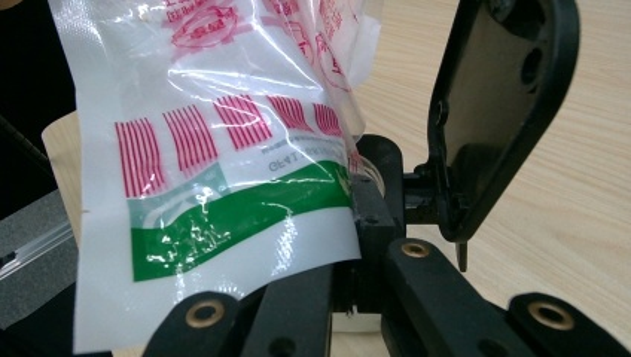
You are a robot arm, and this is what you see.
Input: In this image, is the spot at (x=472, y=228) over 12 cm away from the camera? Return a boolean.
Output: false
